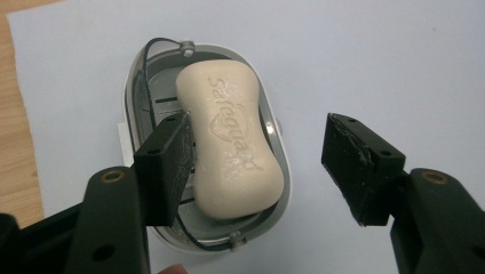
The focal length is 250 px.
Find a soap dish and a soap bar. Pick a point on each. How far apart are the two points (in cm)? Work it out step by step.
Soap dish: pixel (134, 90), depth ≈ 15.0 cm
Soap bar: pixel (231, 142), depth ≈ 13.6 cm
Offset in the image plane ≈ 6.7 cm
Depth offset = 15.0 - 13.6 = 1.4 cm
Distance = √(offset in the image plane² + depth offset²) = √(6.7² + 1.4²) = 6.8 cm
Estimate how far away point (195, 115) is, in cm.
13.9
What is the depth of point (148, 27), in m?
0.208
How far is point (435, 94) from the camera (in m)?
0.217
